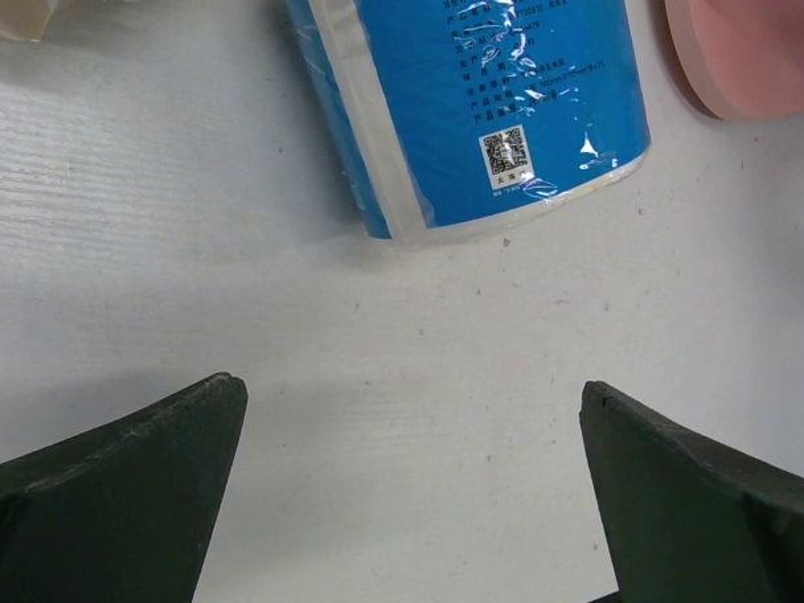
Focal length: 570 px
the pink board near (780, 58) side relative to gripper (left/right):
right
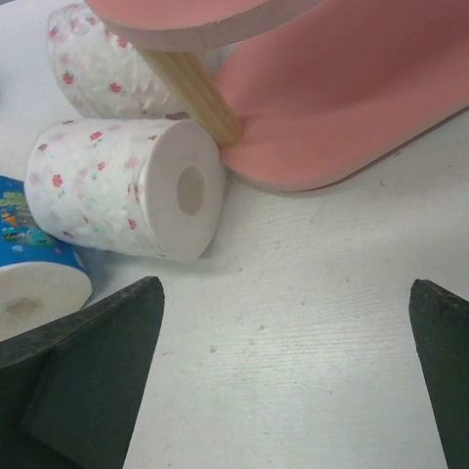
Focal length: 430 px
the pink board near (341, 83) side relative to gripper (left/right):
right
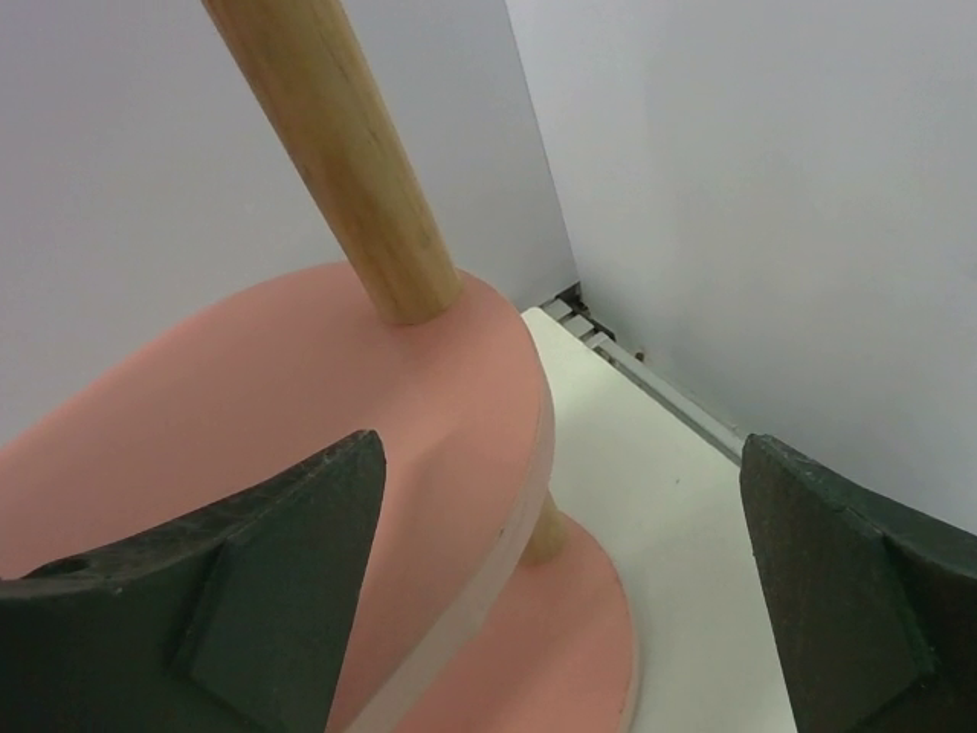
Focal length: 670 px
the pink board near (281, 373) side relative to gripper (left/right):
left
